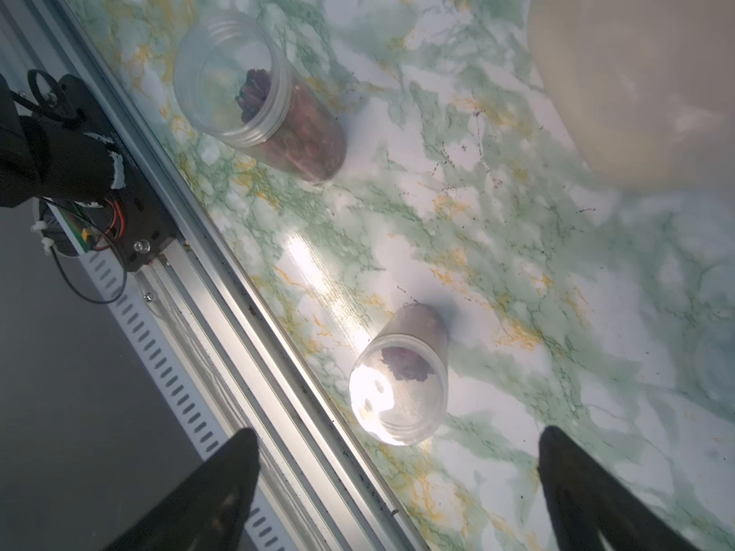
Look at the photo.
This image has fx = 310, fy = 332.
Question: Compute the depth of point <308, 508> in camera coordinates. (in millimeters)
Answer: 310

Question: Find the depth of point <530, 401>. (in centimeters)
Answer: 26.2

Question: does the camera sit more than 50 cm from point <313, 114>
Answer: No

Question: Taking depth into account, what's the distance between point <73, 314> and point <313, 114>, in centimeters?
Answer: 34.4

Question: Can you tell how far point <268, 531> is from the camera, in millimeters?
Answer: 321

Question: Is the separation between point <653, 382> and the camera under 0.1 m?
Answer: No

